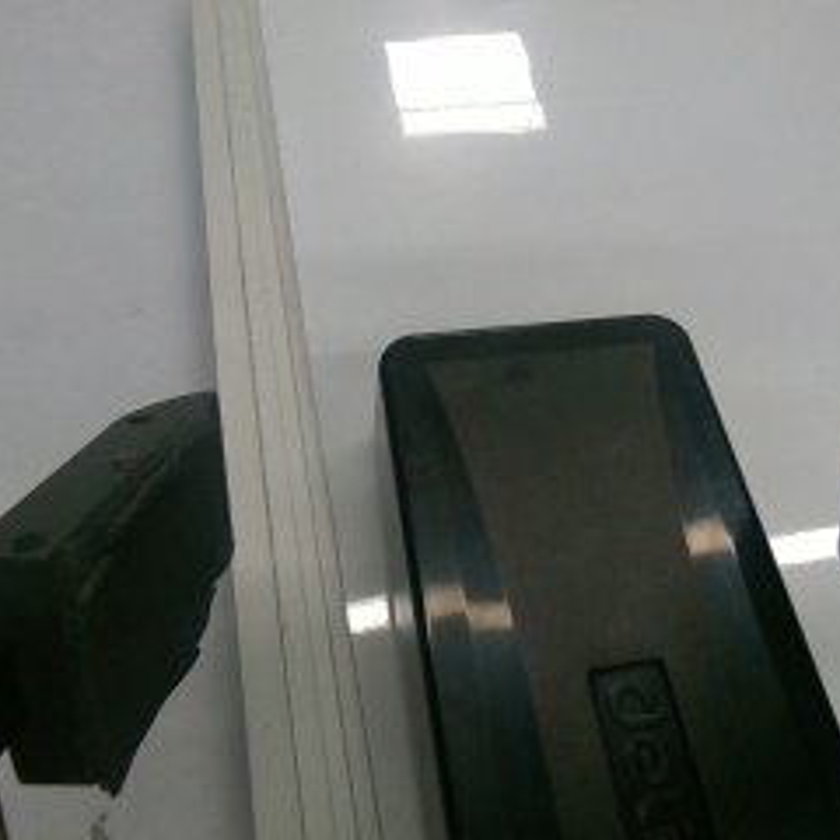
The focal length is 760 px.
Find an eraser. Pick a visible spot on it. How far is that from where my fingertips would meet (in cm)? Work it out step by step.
Where the fingertips would meet: at (523, 470), depth ≈ 11.4 cm
Eraser: at (593, 579), depth ≈ 9.7 cm
Forward = object depth - fingertip depth = 9.7 - 11.4 = -1.7 cm
Right of the fingertips ≈ 0.8 cm
Down from the fingertips ≈ 1.3 cm
Straight-line distance = √(forward² + right² + down²) = √((-1.7)² + 0.8² + 1.3²) = 2.3 cm
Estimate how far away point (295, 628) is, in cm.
11.9
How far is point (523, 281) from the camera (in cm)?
17.0
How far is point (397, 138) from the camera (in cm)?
18.9
